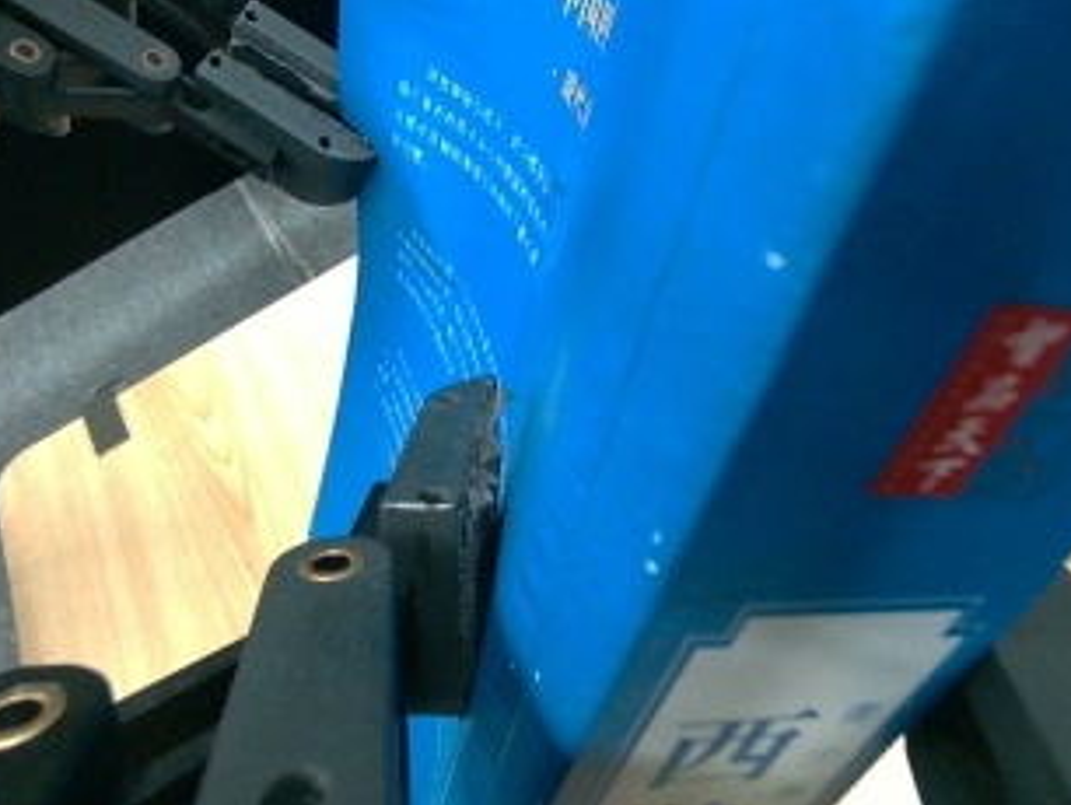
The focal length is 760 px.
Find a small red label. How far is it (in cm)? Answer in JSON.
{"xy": [1027, 337], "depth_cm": 4.1}
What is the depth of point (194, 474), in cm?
42.1
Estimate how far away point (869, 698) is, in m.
0.060
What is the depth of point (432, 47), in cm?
14.3
